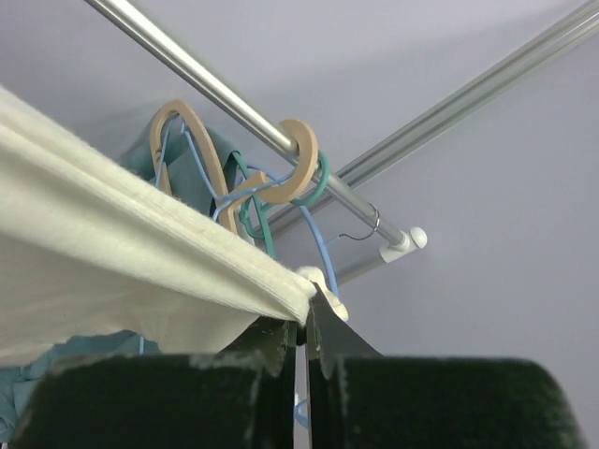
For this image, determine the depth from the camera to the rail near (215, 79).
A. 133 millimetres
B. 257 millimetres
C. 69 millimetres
B.
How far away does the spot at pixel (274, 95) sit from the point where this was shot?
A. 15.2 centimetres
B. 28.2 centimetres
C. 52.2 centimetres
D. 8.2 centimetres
C.
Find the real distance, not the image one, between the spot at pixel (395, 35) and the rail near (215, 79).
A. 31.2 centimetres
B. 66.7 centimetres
A.
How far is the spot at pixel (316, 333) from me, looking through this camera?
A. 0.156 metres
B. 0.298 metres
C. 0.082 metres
C.
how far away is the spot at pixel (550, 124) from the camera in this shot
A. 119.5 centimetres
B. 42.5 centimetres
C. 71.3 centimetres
B.
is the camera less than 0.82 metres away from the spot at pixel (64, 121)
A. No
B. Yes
B.
